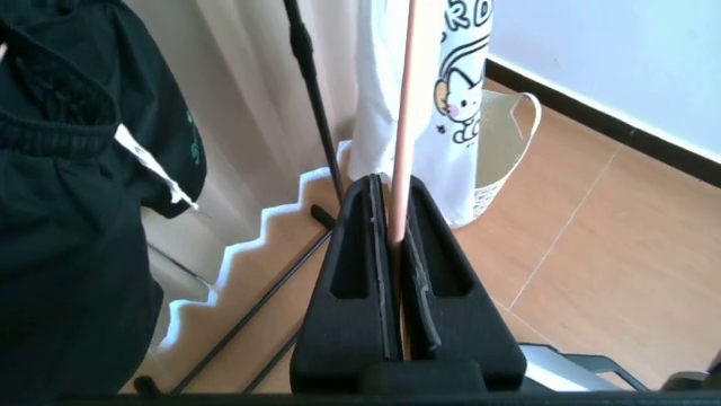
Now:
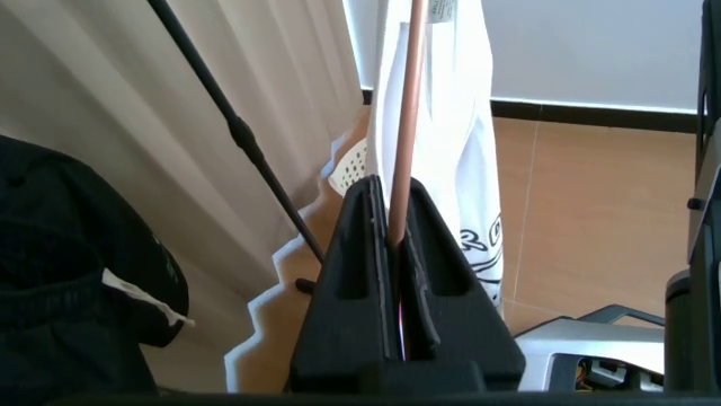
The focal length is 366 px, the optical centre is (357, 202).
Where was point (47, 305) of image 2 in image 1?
[54, 140]
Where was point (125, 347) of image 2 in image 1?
[123, 206]
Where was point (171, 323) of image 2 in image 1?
[174, 200]
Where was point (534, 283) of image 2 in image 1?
[537, 301]
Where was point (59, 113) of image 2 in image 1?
out of view
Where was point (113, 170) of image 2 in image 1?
[172, 35]
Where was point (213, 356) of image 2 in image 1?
[215, 243]
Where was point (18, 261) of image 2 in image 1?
[47, 89]
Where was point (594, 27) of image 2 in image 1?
out of view
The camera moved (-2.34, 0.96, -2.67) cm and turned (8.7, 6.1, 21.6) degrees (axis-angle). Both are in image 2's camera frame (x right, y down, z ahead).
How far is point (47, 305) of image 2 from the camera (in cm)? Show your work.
In image 1: (54, 140)
Lens distortion: small
With the camera's turn undone = (54, 140) rotated by (-8.7, -6.1, -21.6) degrees = (-12, 328)
Parallax in x = -12 - 47 = -59 px
Pixels from centre = -12 - 357 = -369 px
Depth = (focal length * move right - pixels from centre * move ahead) / parallax = (366 * (-2.34) - (-369) * (-2.67)) / (-59) = (-856.44 - 985.23) / (-59) = -1841.67 / (-59) = 31.2 cm
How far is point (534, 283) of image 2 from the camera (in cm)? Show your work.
In image 1: (537, 301)
Lens distortion: small
With the camera's turn undone = (537, 301) rotated by (-8.7, -6.1, -21.6) degrees = (531, 289)
Parallax in y = 289 - 283 = 6 px, too small to triangulate
Depth by eye: about 116.3 cm
